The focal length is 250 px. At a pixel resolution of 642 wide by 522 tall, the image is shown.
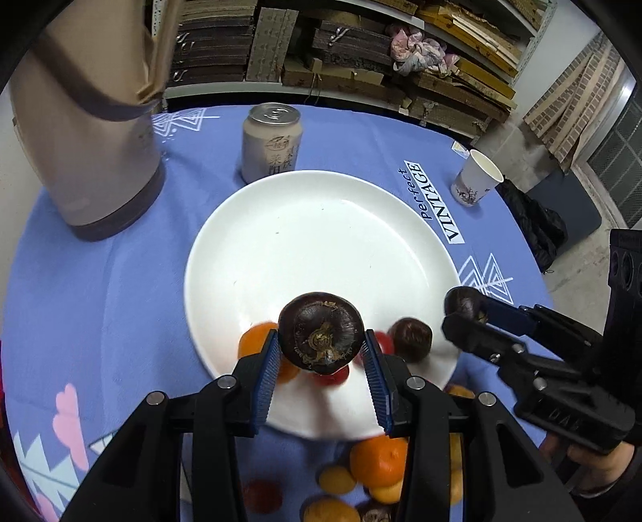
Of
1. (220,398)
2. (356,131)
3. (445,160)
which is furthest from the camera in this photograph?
(445,160)

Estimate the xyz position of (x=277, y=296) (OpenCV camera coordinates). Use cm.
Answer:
(-4.0, 2.0, 21.4)

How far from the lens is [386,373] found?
0.084 m

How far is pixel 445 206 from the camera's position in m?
0.350

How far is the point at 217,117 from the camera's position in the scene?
0.318m

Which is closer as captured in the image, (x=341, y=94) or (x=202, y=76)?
(x=202, y=76)

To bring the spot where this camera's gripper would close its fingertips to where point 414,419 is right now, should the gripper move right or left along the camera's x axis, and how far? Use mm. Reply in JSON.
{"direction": "right", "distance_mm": 29}

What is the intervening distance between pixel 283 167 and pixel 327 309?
19.8cm

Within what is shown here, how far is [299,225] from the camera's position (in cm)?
25.4

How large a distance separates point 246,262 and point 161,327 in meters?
0.099

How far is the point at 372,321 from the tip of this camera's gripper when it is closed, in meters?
0.106

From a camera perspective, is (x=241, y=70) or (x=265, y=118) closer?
(x=265, y=118)

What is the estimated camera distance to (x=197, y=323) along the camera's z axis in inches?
6.28

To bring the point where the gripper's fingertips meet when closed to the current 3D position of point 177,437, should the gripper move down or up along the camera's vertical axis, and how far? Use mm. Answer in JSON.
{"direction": "down", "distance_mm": 20}

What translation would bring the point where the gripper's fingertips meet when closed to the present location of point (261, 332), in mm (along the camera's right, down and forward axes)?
(-40, 4, 27)

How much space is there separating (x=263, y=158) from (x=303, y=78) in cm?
101.1

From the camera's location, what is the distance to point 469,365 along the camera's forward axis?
0.231 metres

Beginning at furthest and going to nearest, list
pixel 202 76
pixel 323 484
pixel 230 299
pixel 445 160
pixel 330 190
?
pixel 202 76
pixel 445 160
pixel 330 190
pixel 230 299
pixel 323 484

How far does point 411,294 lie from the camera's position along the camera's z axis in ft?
0.815

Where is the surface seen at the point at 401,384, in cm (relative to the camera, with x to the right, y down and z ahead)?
(2.8, 3.9, 7.8)

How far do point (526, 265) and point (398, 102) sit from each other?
113.6 cm

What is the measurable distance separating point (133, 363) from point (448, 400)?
0.744 feet

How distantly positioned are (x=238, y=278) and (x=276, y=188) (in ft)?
0.337

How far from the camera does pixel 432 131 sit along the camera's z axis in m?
0.485

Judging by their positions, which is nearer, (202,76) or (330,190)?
(330,190)

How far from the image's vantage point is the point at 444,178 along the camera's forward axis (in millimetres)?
392

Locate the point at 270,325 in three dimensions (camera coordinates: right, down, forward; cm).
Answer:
(-3.5, 3.5, 16.3)
